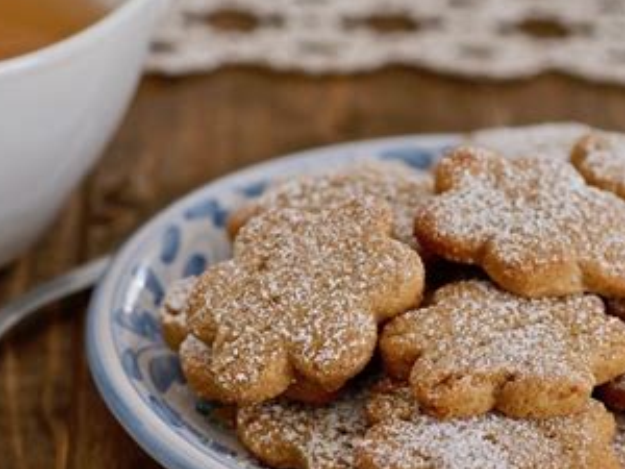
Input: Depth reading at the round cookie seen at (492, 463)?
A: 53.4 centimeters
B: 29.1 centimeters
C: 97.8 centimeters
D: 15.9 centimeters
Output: A: 53.4 centimeters
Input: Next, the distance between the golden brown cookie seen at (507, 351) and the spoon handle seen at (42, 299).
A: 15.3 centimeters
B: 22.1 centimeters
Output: A: 15.3 centimeters
